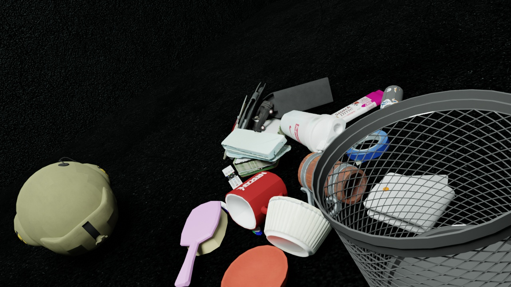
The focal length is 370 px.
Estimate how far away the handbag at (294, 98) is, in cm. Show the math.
Opposite edges: (265, 99), (328, 79)
Actual size across the view ≈ 20.2 cm
Size in pixels = √((328 - 265)² + (99 - 79)²) = 66 px
Depth = focal length · actual size / size in pixels = 370 · 20.2 / 66 = 113.2 cm
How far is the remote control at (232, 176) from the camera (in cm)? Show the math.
Opposite edges: (226, 167), (238, 186)
Actual size across the view ≈ 5.9 cm
Size in pixels = √((238 - 226)² + (186 - 167)²) = 22 px
Depth = focal length · actual size / size in pixels = 370 · 5.9 / 22 = 99.2 cm
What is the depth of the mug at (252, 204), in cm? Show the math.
Opposite edges: (231, 218), (284, 182)
Actual size across the view ≈ 12.6 cm
Size in pixels = √((284 - 231)² + (218 - 182)²) = 64 px
Depth = focal length · actual size / size in pixels = 370 · 12.6 / 64 = 72.8 cm
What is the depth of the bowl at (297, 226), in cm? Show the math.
Opposite edges: (268, 204), (329, 233)
Actual size across the view ≈ 11.3 cm
Size in pixels = √((329 - 268)² + (233 - 204)²) = 68 px
Depth = focal length · actual size / size in pixels = 370 · 11.3 / 68 = 61.5 cm
